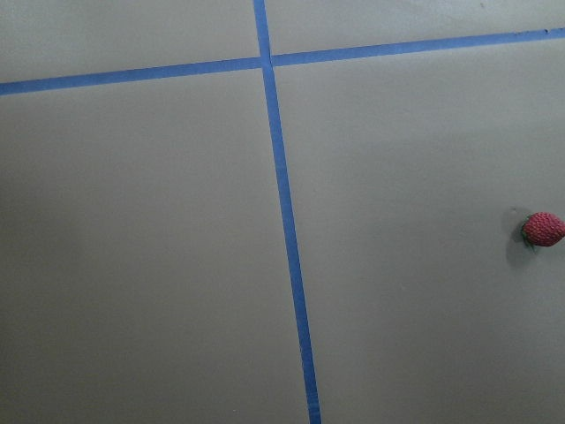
How far is the surface at (277,230) from where the picture was taken, in cm?
Answer:
35.3 cm.
depth from camera for the surface at (389,215)
Measure in cm.
Answer:
36.2 cm.
Work out how far the surface at (527,36) is from the camera's viewpoint. Measure in cm.
Answer:
37.8 cm.
How much distance separates the camera from the surface at (254,15), in cm?
Answer:
35.8 cm.
Let me know the depth of the surface at (223,367). Measure in cm.
Answer:
34.5 cm.
Estimate the real-world distance between the surface at (223,367) and the surface at (527,36). Measure in cm.
Answer:
40.4 cm.
Estimate how far from the lens the surface at (513,305) is. Measure in cm.
Answer:
36.8 cm.
Please report the distance between the lens and the surface at (504,377). Measure in cm.
Answer:
36.4 cm.
